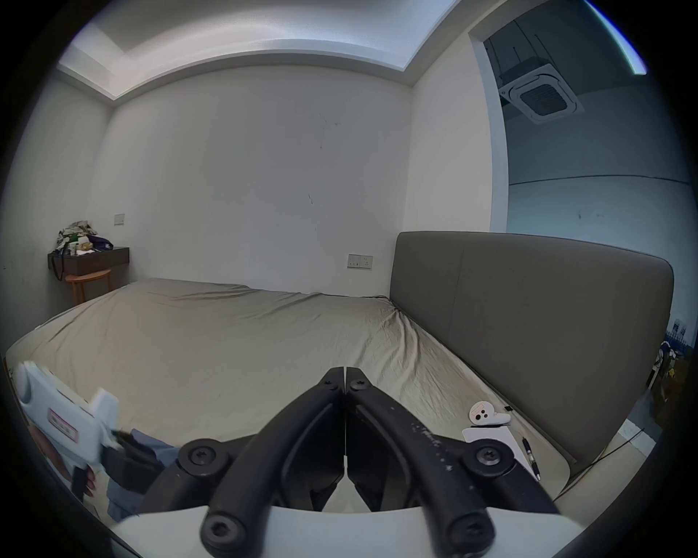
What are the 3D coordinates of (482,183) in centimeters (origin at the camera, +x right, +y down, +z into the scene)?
(55.9, -40.2, 68.6)

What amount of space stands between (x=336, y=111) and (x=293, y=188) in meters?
0.693

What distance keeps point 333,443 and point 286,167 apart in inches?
59.07

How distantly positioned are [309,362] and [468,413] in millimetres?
510

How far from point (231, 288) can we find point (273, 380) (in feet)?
3.131

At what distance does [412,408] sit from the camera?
0.463 metres

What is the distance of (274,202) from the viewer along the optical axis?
1.279m

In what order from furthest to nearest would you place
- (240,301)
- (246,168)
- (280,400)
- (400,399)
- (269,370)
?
(246,168)
(240,301)
(269,370)
(400,399)
(280,400)

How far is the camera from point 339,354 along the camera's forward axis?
2.317ft

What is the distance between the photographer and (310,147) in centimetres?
123.7

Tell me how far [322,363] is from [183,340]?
52.9 centimetres

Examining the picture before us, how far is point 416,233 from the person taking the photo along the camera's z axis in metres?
1.148

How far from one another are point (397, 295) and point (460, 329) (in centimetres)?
66.2

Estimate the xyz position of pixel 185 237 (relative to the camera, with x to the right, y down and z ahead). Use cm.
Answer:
(-121.2, -31.1, 119.6)

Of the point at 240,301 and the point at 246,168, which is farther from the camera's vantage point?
the point at 246,168

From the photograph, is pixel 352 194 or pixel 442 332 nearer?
pixel 442 332

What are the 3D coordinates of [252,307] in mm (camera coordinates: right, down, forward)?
(-522, 148, 1029)

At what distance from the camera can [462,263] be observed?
733 millimetres

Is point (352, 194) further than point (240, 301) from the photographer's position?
Yes

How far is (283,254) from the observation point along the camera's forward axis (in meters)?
1.363

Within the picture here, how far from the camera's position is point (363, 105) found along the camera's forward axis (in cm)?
121.6

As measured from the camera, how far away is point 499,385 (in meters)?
0.478

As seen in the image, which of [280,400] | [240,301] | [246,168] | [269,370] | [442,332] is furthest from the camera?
[246,168]
